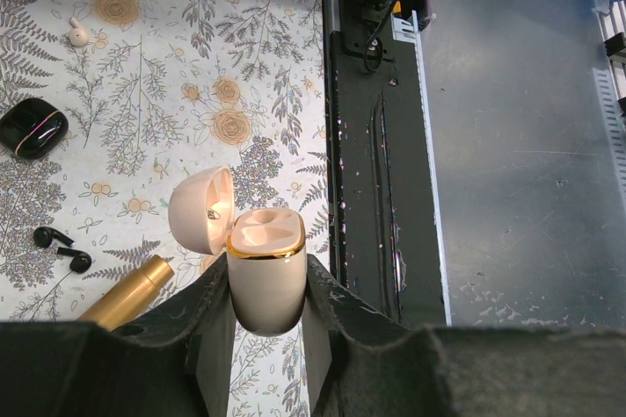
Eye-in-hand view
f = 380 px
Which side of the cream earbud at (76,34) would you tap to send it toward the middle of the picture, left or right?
Left
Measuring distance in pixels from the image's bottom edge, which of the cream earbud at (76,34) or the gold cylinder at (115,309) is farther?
The cream earbud
